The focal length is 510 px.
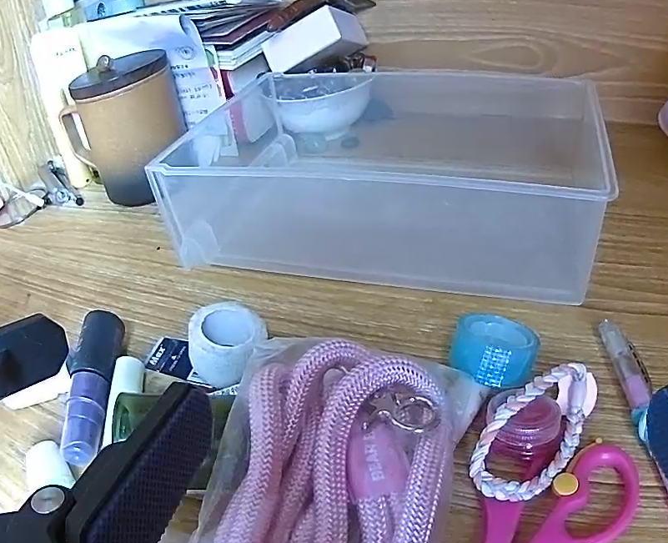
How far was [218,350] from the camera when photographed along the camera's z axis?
233 millimetres

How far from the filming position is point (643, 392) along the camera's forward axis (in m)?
0.195

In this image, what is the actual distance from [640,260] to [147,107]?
0.370 metres

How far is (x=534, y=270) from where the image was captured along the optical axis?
0.247m

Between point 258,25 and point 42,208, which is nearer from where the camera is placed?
point 258,25

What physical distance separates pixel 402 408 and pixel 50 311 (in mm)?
269

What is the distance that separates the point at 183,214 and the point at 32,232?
229 mm

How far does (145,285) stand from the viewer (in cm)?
33.4

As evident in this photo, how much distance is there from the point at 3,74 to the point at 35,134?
8.3cm

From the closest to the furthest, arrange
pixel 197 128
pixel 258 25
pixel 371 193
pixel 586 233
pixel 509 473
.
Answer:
1. pixel 509 473
2. pixel 586 233
3. pixel 371 193
4. pixel 197 128
5. pixel 258 25

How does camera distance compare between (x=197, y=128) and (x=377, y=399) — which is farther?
(x=197, y=128)

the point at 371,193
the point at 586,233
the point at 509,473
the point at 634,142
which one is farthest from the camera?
the point at 634,142

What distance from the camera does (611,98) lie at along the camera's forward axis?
401 millimetres

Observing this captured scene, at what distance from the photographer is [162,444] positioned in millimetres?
89

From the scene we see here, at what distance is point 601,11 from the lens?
35.8 cm

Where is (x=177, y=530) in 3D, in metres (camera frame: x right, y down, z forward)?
(-0.071, 0.109, 0.193)

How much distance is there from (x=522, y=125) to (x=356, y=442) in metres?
0.272

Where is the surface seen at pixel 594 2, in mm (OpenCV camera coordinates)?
(214, -232, 356)

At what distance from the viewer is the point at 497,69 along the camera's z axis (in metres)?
0.431

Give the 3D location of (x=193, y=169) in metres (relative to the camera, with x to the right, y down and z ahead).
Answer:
(-0.081, -0.056, 0.282)

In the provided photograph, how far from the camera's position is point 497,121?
35.4 centimetres

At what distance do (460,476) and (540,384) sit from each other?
0.050 metres

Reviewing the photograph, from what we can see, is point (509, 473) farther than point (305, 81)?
No
